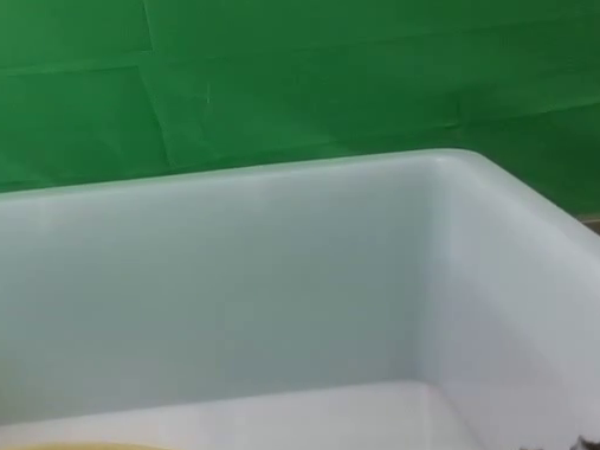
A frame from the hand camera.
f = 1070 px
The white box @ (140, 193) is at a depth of 0.633 meters.
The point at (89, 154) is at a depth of 0.670 meters.
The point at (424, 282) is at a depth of 0.680 meters.
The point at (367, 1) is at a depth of 0.669 meters.
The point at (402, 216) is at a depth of 0.667 meters.
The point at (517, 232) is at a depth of 0.566 meters.
